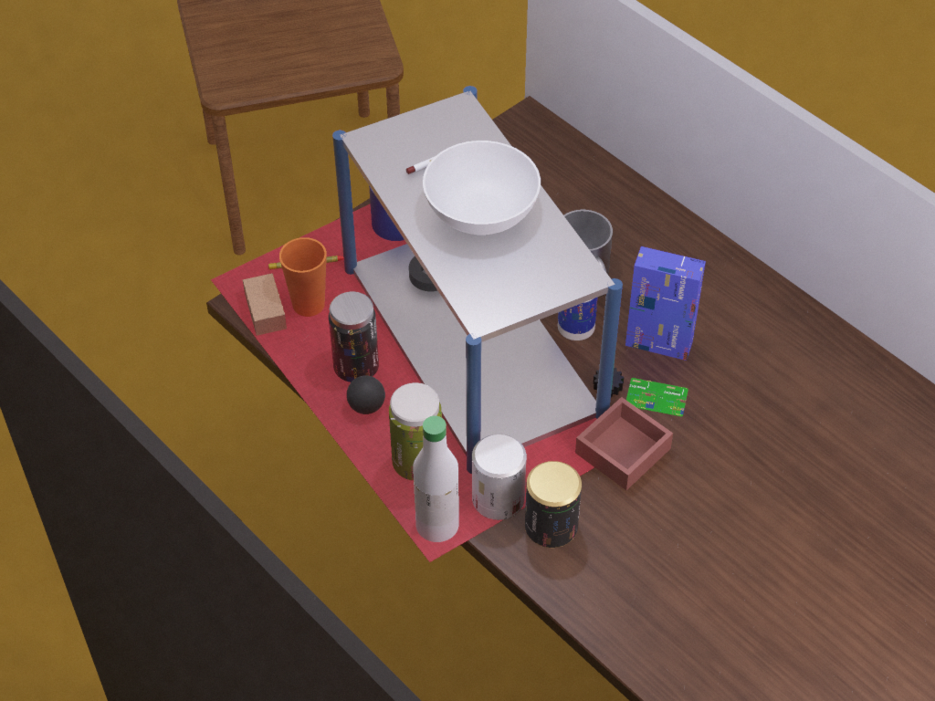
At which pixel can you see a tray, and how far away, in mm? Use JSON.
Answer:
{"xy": [624, 443], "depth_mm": 2390}

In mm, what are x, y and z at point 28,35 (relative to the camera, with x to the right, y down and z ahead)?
(-1148, -825, 4326)

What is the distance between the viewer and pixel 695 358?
98.22 inches

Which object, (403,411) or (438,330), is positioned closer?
(403,411)

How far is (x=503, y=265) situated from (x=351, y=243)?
400 millimetres

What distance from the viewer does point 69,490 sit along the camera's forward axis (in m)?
2.339

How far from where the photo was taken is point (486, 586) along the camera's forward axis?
326.6 cm

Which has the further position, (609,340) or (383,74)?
(383,74)

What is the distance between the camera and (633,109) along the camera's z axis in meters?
2.660

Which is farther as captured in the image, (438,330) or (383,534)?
(383,534)

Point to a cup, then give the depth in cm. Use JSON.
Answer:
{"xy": [305, 275], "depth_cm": 246.0}

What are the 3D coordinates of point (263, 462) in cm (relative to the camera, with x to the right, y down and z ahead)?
(-42.7, 23.4, 345.7)

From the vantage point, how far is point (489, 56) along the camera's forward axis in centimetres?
426.8

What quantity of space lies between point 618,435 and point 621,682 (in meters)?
0.394

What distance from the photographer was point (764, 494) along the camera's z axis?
7.671 ft

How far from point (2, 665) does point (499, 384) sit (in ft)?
4.258

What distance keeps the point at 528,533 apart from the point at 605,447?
0.190 metres

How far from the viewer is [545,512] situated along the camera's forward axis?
2.213 m

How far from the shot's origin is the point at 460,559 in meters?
3.306
